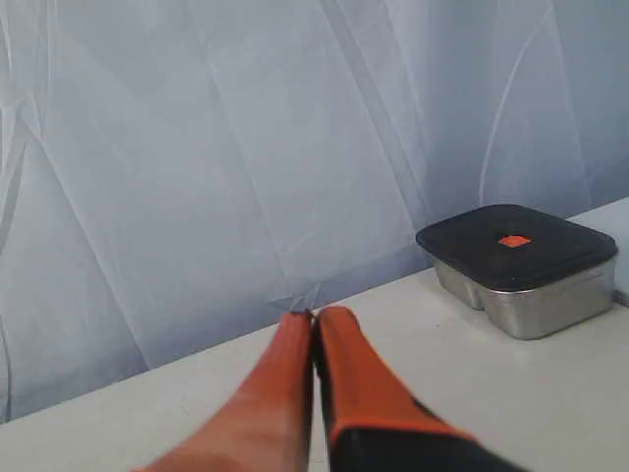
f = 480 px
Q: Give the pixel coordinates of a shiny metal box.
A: (520,280)
